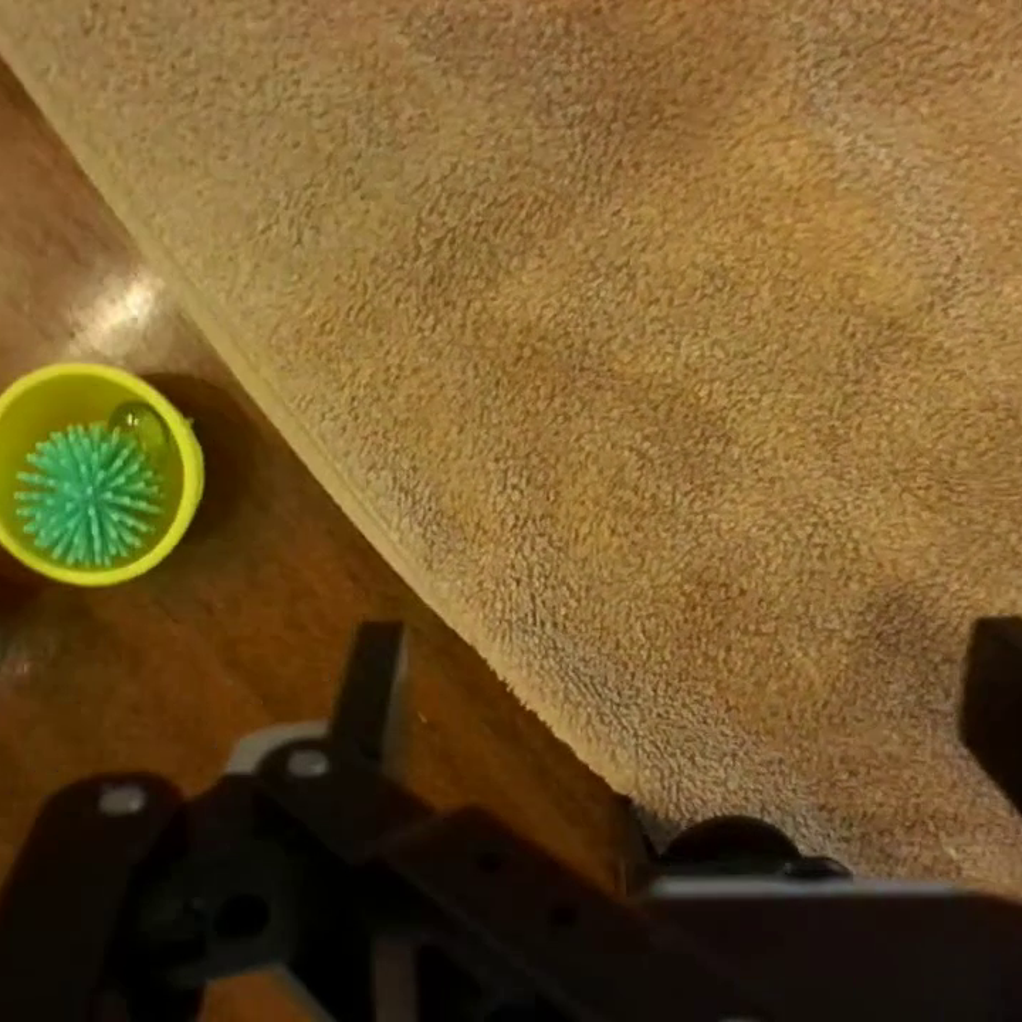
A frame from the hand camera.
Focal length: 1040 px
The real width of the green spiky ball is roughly 1.4 inches.
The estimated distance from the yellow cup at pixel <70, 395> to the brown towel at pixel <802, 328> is 7.9 inches.
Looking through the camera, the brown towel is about 11.5 inches away.
